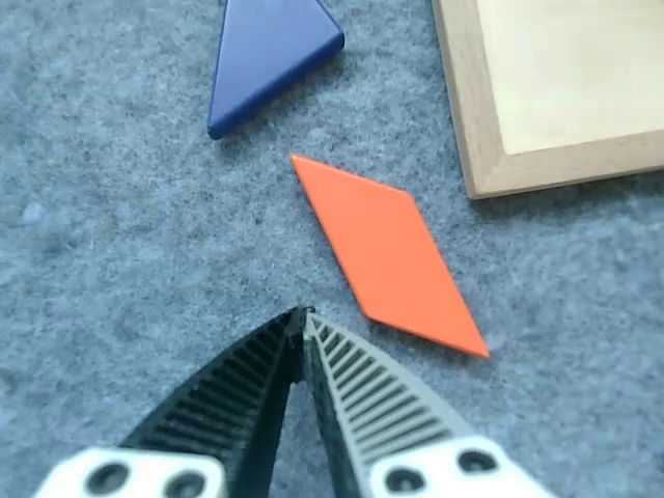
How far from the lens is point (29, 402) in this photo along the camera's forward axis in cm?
13.5

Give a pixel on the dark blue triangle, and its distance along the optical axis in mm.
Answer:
[268,53], 127 mm

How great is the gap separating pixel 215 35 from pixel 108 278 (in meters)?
0.08

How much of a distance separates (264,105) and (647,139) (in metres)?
0.10

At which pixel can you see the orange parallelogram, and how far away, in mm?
[389,254], 123 mm

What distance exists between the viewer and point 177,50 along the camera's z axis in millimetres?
136

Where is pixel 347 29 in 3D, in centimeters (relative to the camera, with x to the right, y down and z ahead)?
(0.4, -6.3, 13.5)

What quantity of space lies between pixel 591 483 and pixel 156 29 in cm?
17.7

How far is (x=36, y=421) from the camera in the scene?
135mm

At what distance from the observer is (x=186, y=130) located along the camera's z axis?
135 mm

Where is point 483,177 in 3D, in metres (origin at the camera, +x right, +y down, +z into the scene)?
(0.040, -0.019, 0.123)

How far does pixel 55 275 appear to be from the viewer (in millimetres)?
135

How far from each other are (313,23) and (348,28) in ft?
0.04

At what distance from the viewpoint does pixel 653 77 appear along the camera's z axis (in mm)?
128

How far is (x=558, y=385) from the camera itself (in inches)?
5.06

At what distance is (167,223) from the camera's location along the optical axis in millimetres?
135
